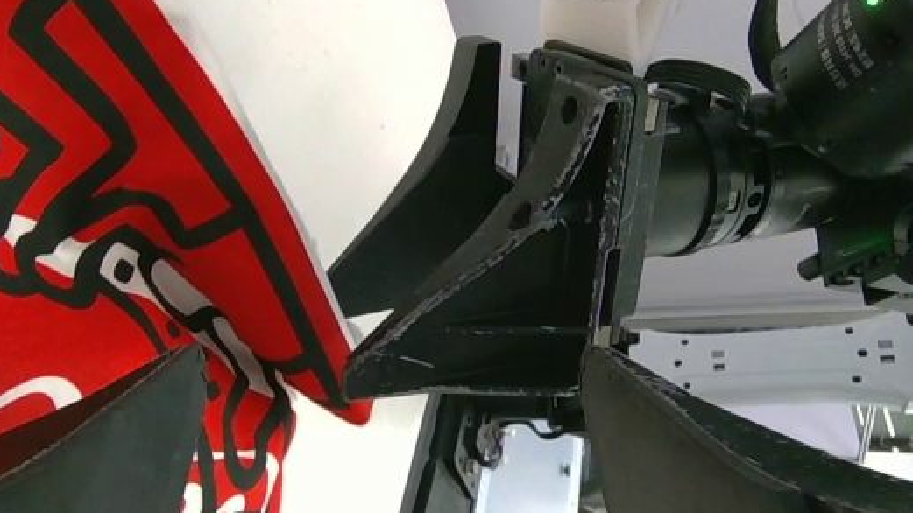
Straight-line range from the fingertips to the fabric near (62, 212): 11.4 centimetres.
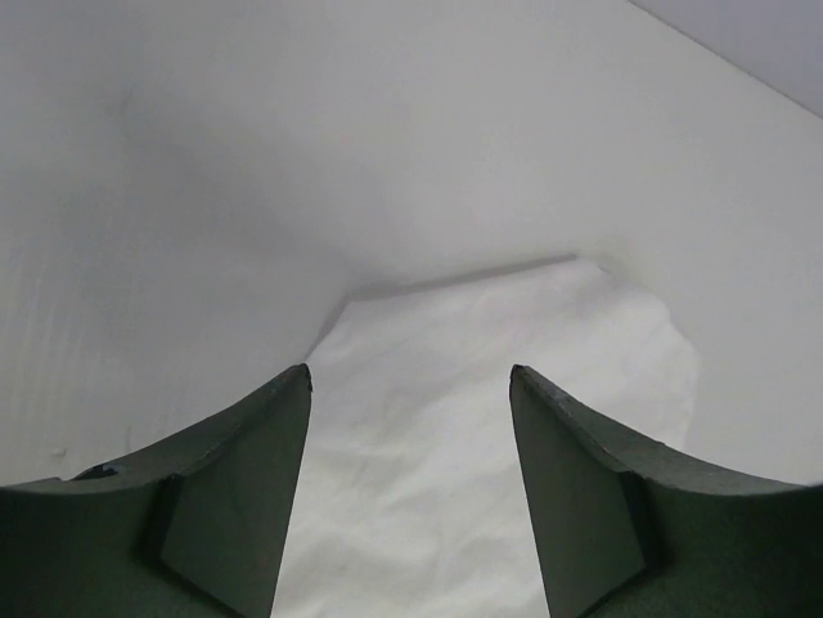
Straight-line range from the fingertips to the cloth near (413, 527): 9.9 centimetres.
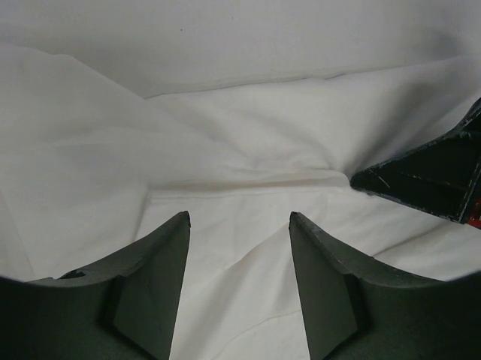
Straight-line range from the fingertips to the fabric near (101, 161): 11.7 centimetres.
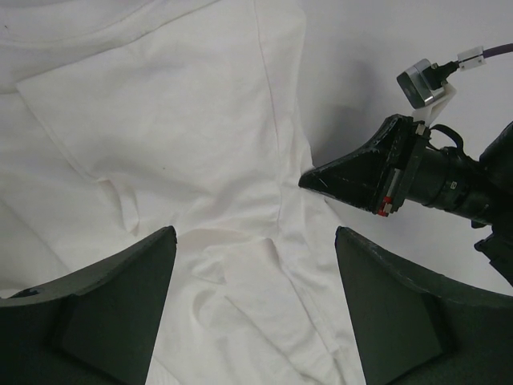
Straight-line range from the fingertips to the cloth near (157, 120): 17.7 centimetres.
